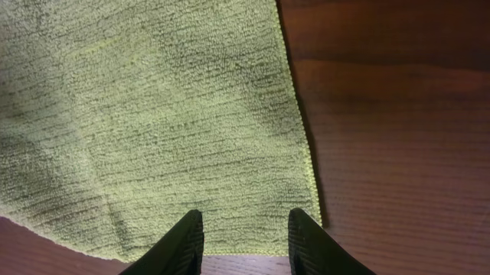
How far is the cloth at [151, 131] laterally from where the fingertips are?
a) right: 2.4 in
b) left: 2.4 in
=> b) left: 2.4 in
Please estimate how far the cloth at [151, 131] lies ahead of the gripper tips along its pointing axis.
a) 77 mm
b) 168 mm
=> a) 77 mm
